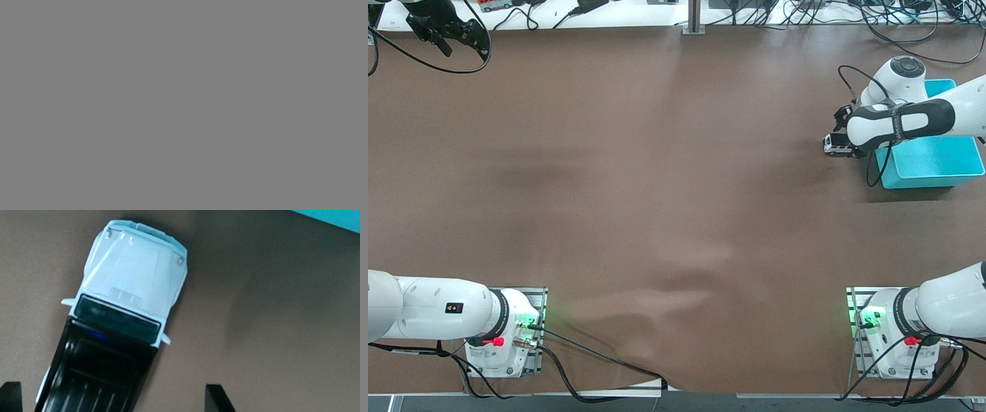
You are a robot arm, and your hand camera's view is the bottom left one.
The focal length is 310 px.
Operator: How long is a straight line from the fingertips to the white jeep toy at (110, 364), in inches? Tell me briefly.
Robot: From the fingertips, the distance to the white jeep toy at (110, 364) comes to 0.8 inches.
